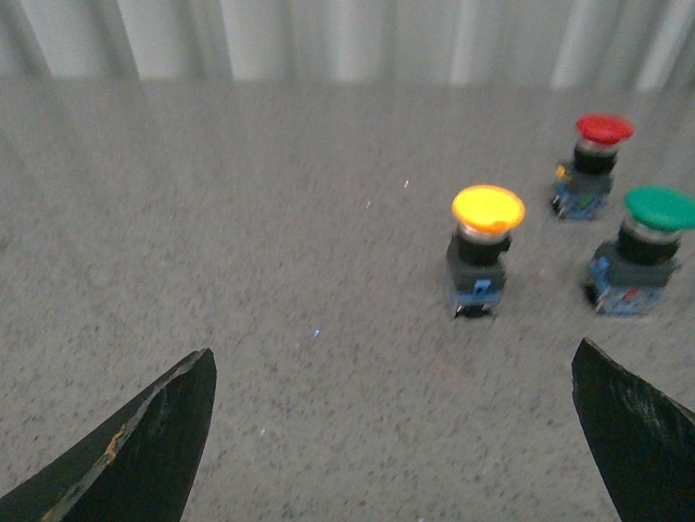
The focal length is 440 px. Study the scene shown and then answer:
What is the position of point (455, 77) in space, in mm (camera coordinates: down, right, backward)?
(-265, 151, -603)

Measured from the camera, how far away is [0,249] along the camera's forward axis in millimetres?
339

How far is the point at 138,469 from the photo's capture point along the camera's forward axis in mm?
69

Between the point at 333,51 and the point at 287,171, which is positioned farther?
the point at 333,51

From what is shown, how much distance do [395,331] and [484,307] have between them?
2.22 inches

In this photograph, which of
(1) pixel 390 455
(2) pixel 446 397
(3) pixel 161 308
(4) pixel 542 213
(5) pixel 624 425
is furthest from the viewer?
(4) pixel 542 213

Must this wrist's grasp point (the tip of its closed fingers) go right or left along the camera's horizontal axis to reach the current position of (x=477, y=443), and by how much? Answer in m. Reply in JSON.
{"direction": "right", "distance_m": 0.054}

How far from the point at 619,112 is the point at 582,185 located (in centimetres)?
27.9

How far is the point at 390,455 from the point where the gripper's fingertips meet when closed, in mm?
123

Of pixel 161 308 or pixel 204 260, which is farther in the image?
pixel 204 260

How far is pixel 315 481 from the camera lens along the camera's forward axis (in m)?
0.195

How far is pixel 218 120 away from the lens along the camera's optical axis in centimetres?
53.3

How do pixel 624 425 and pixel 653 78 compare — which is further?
pixel 653 78

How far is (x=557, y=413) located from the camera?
21.8 cm

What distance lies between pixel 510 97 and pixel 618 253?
39.2 centimetres

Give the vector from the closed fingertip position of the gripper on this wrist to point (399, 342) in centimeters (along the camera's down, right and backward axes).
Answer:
(2.3, 2.2, -15.5)

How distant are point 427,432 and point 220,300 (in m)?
0.155

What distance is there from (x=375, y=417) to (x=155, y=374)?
4.92 inches

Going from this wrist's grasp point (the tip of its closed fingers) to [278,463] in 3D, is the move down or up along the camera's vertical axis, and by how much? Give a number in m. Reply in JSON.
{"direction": "down", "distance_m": 0.070}

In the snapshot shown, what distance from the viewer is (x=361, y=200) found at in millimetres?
380

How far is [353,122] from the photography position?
0.517m

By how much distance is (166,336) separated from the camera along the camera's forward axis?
264 millimetres

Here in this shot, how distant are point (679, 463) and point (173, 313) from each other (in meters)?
0.267

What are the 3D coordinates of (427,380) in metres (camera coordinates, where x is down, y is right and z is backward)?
(0.061, 0.043, -0.236)

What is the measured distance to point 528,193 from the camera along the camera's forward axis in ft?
1.254

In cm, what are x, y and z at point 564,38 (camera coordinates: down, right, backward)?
(-29.9, 28.4, -56.2)

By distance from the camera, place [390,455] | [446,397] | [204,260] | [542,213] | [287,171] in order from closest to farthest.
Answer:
1. [390,455]
2. [446,397]
3. [204,260]
4. [542,213]
5. [287,171]
